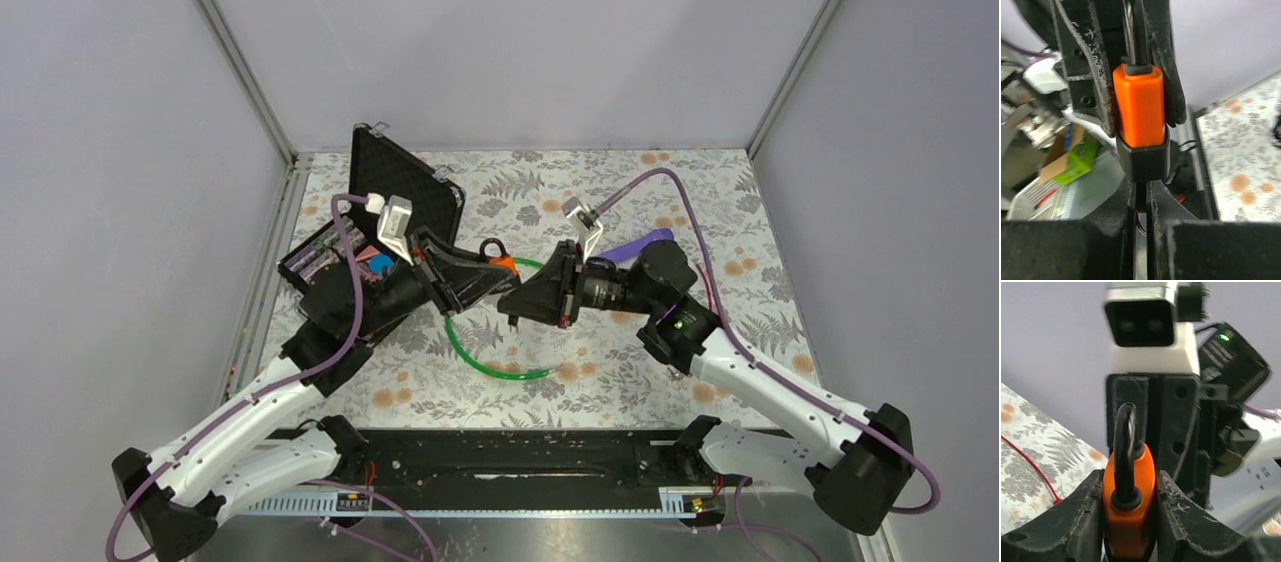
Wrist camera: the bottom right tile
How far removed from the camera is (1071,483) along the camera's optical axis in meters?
0.699

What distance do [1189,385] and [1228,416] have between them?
0.415 feet

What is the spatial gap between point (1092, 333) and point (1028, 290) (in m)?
0.181

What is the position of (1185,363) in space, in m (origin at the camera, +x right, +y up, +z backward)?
(0.029, 0.037, -0.212)

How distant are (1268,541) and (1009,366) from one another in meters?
0.903

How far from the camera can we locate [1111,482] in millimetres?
122

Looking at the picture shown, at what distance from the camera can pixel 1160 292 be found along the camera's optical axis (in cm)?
18.4

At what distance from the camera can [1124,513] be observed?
0.381 ft

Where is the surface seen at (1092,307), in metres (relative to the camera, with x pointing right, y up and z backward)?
(-0.110, 0.262, -0.753)

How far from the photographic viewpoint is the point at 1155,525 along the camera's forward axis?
125 millimetres

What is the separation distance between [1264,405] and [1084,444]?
0.447 metres

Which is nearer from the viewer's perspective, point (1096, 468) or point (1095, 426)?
point (1096, 468)

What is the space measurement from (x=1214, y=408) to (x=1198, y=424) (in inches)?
0.80

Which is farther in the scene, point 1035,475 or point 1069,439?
point 1069,439

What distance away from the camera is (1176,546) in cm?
7.1

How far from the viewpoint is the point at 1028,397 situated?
85.8cm

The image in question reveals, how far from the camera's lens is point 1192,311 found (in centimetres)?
20.0

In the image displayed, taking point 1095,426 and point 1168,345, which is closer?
point 1168,345

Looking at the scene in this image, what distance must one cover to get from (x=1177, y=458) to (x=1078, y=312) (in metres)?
0.659

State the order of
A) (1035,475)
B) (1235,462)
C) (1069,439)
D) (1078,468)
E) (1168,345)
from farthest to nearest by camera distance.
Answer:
(1069,439) > (1078,468) > (1035,475) > (1235,462) > (1168,345)

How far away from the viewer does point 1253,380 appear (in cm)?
28.3

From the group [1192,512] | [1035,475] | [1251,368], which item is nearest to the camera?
[1192,512]

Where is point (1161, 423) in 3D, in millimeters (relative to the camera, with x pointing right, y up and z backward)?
(12, -1, -192)
